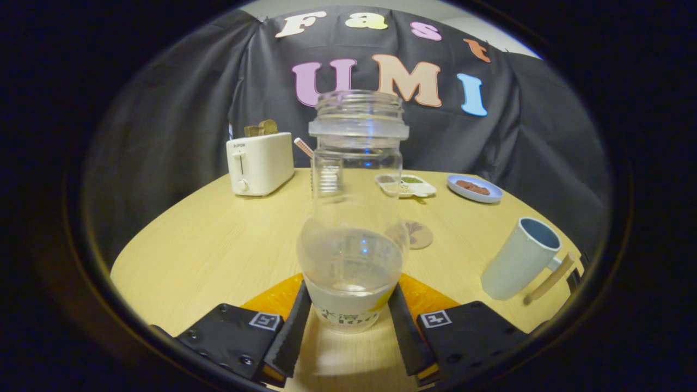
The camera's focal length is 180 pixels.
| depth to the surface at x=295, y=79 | 60.6 centimetres. |
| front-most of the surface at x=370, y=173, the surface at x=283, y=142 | The surface at x=370, y=173. |
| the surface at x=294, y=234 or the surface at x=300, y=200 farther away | The surface at x=300, y=200. |
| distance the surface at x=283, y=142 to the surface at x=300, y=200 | 19.6 centimetres. |
